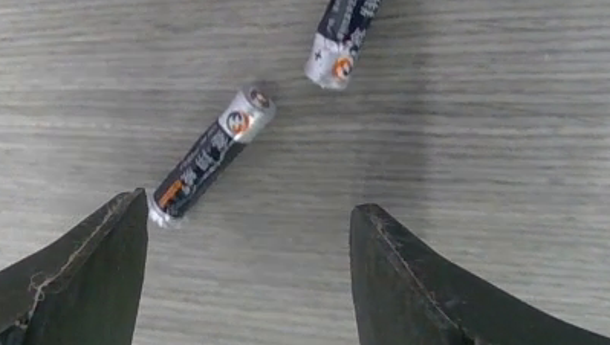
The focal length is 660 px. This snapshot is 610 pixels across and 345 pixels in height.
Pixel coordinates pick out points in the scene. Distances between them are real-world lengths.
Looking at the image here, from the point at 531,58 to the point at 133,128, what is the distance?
94 millimetres

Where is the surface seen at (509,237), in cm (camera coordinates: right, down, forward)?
(4.5, 1.4, 15.0)

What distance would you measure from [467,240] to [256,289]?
2.18 inches

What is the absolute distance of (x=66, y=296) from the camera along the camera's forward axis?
8.8 centimetres

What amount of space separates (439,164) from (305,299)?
0.051 meters

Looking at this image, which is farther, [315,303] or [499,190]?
[315,303]

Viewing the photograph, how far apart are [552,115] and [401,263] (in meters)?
0.055

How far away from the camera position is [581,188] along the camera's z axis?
142mm

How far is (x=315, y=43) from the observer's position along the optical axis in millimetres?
138

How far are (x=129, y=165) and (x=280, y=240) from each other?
1.71 inches

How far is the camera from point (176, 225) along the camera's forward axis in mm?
169

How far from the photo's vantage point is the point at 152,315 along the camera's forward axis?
0.609 feet

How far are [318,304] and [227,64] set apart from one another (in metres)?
0.065

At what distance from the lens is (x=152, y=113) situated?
0.161m

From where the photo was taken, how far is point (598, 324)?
153mm

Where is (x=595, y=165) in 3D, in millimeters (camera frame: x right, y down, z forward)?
(59, -2, 139)

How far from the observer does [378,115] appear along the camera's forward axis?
0.147 metres

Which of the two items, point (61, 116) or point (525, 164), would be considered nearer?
point (525, 164)

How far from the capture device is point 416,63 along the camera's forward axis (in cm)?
14.0

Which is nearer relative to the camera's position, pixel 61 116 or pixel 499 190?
pixel 499 190

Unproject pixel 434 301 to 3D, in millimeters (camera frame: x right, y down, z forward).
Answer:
(17, 17, 91)
